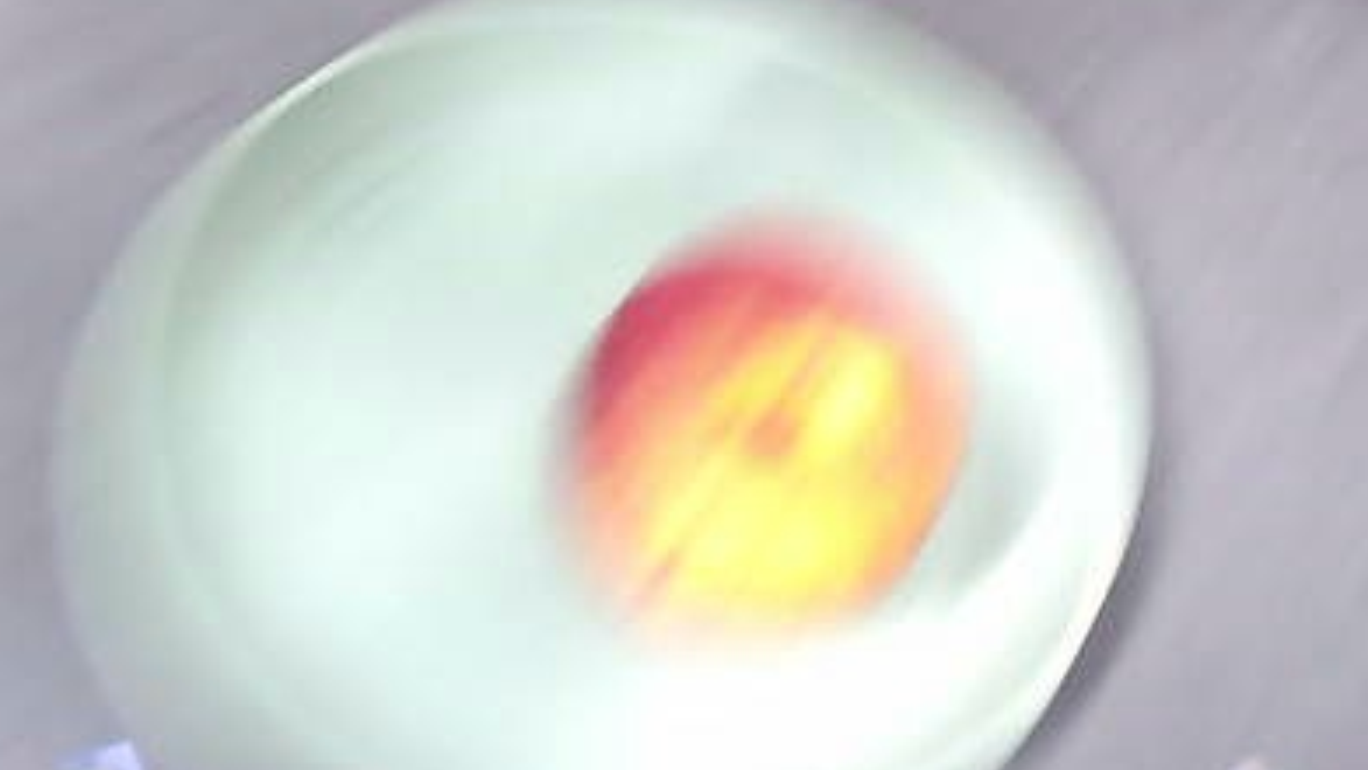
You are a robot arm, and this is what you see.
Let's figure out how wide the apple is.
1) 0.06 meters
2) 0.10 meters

1) 0.06 meters

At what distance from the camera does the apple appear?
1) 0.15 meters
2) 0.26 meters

2) 0.26 meters

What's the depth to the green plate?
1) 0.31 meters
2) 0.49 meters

1) 0.31 meters

